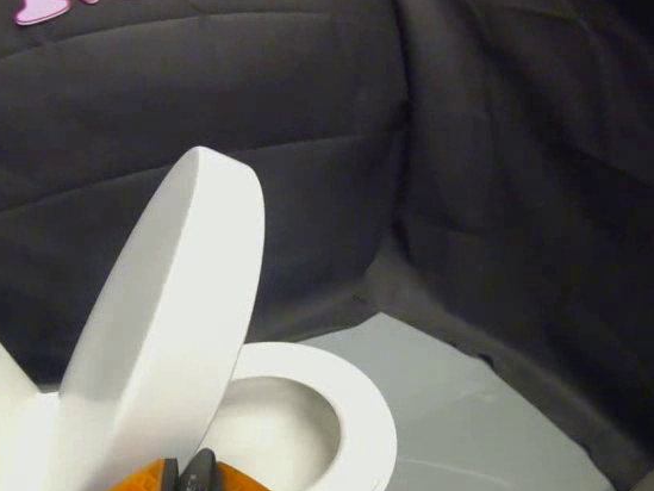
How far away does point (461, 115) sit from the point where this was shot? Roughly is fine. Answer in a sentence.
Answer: Along the camera's viewing axis, point (461, 115) is 87 centimeters out.
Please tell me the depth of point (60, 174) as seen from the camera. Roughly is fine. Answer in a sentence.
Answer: The distance from the camera to point (60, 174) is 62 centimeters.
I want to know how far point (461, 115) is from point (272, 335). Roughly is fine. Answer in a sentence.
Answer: The distance from point (461, 115) to point (272, 335) is 81 centimeters.
